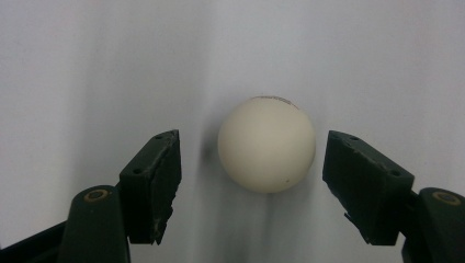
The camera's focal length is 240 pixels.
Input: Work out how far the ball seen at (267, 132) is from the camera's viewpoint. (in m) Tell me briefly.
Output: Somewhere near 0.082 metres.
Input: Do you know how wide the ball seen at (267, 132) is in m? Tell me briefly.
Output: Around 0.036 metres, I'd say.
